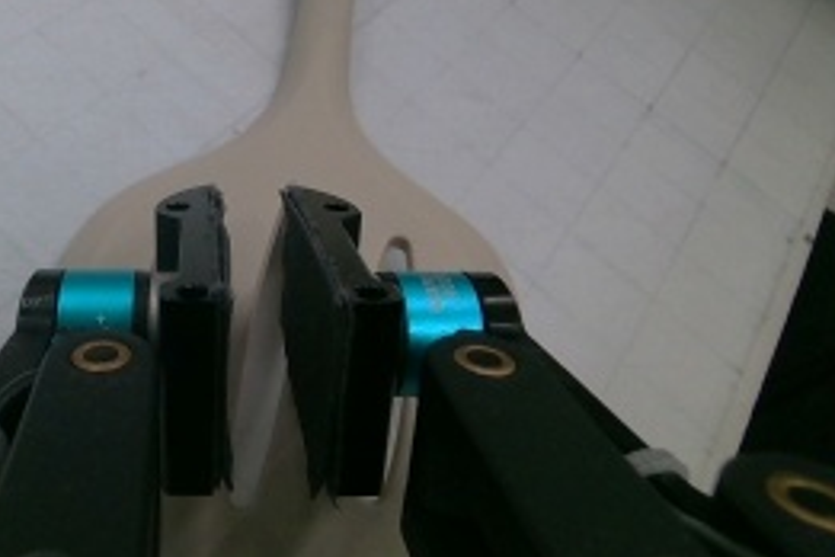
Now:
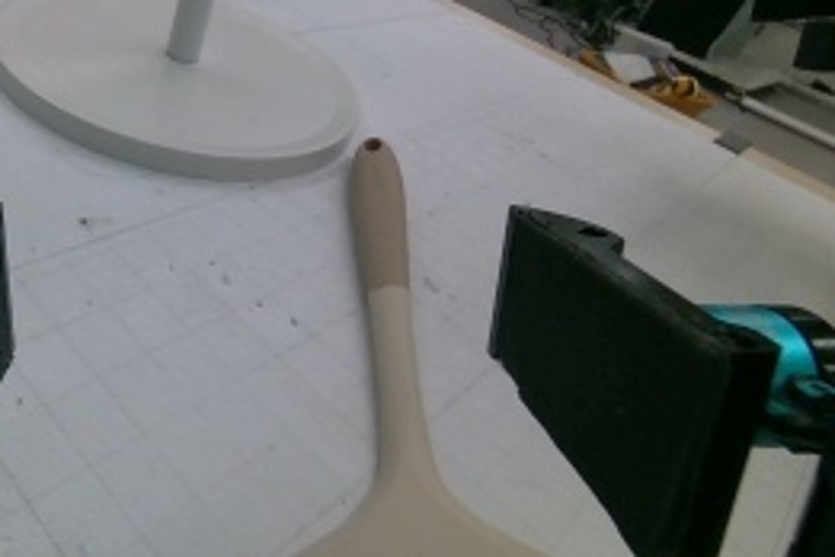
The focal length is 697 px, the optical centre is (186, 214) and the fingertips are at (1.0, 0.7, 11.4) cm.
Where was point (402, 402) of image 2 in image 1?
[317, 10]
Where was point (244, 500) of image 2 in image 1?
[102, 138]
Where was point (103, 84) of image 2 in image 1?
out of view
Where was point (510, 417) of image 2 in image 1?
[462, 16]
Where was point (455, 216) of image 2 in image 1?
out of view
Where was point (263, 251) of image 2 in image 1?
out of view
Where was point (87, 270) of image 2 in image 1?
out of view
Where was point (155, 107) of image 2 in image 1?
out of view
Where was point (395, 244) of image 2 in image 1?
out of view
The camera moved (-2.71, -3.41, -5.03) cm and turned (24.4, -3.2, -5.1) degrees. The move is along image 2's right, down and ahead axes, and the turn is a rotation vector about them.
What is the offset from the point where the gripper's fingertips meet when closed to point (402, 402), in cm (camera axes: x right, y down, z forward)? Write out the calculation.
Match in image 1: (317, 10)
Lens distortion: small
Corrected for the turn = (317, 10) rotated by (-24.4, 3.2, 5.1) degrees = (358, 326)
Parallax in y = 326 − 402 = -76 px
Pixels from centre = 326 − 214 = 112 px
Depth = (focal length × move down − pixels from centre × move ahead) ÷ parallax = (697 × (-3.41) − 112 × (-5.03)) ÷ (-76) = (-2376.77 − (-563.36)) ÷ (-76) = -1813.41 ÷ (-76) = 23.9 cm
Right of the camera = (x − centre x) × depth ÷ focal length = (402 − 186) × 23.9 ÷ 697 = 7.4 cm
Down from the camera = (y − centre y) × depth ÷ focal length = (402 − 214) × 23.9 ÷ 697 = 6.4 cm
Offset = (right, down, depth) − fingertips = (7.4, 6.4, 23.9) − (1.0, 0.7, 11.4) = (6.4, 5.7, 12.5) cm
Would closing now pinch that exact spot? no
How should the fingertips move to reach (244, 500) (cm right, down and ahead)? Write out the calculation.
Match in image 1: (102, 138)
Lens distortion: small
Corrected for the turn = (102, 138) rotated by (-24.4, 3.2, 5.1) degrees = (133, 436)
Parallax in x = 133 − 244 = -111 px
Pixels from centre = 133 − 186 = -53 px
Depth = (focal length × move right − pixels from centre × move ahead) ÷ parallax = (697 × (-2.71) − (-53) × (-5.03)) ÷ (-111) = (-1888.87 − 266.59) ÷ (-111) = -2155.46 ÷ (-111) = 19.4 cm
Right of the camera = (x − centre x) × depth ÷ focal length = (244 − 186) × 19.4 ÷ 697 = 1.6 cm
Down from the camera = (y − centre y) × depth ÷ focal length = (500 − 214) × 19.4 ÷ 697 = 8.0 cm
Offset = (right, down, depth) − fingertips = (1.6, 8.0, 19.4) − (1.0, 0.7, 11.4) = (0.6, 7.3, 8.0) cm
Would closing now pinch that exact spot? no
